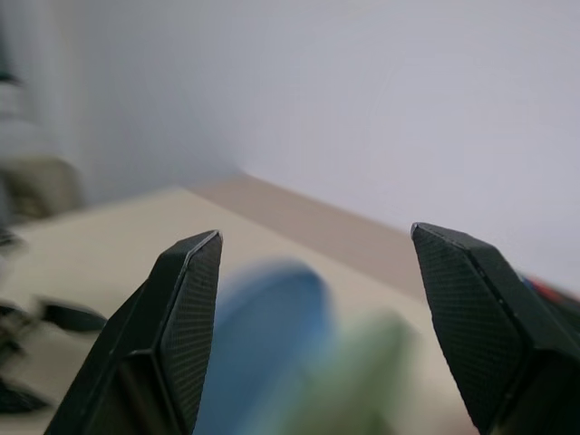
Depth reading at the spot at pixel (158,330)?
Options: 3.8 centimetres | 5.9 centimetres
5.9 centimetres
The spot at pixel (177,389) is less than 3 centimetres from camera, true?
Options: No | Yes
No
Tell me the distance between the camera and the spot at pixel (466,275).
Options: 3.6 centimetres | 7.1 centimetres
7.1 centimetres
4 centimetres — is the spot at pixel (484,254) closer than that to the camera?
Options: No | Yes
No
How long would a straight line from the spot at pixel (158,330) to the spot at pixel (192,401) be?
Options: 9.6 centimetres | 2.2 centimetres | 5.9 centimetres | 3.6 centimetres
2.2 centimetres
